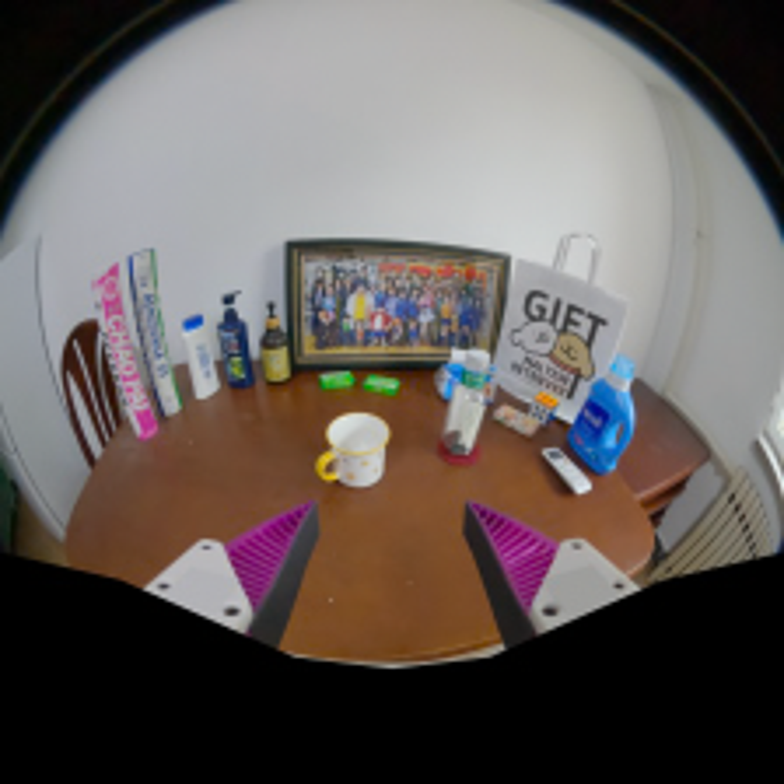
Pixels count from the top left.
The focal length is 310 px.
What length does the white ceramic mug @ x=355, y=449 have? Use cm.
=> 12.2 cm
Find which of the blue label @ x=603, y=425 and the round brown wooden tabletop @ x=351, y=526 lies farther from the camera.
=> The blue label
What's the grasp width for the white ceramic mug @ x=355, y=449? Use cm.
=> 7.8 cm
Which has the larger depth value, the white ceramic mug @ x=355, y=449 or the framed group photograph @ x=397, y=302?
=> The framed group photograph
